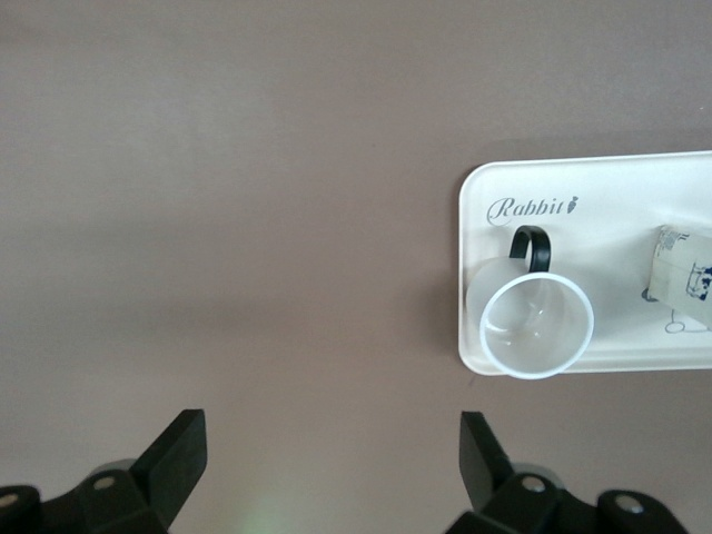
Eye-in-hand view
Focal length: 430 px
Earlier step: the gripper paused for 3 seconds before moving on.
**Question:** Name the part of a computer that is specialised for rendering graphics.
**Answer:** The GPU

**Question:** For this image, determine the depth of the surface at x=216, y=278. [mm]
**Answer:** 458 mm

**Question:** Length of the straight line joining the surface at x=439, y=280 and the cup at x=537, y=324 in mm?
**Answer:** 112 mm

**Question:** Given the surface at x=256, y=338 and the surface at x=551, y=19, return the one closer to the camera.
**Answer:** the surface at x=551, y=19

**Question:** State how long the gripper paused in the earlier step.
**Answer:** The gripper paused for 3 seconds.

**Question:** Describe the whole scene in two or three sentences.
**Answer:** A white tray with the word "Rabbit" printed on it sits at the right side of a plain grey-brown surface. On it are a white mug with a black handle and a pale object with dark printed drawings, partly cut off by the edge of the photo. Two black gripper fingers reach in from the bottom.

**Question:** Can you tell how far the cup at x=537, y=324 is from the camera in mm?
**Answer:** 449 mm

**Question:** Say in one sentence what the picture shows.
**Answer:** The picture shows a robot gripper's black fingers above a plain surface, with a white tray holding a mug and a pale printed object on the right.

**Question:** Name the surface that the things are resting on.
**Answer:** A plain grey-brown tabletop

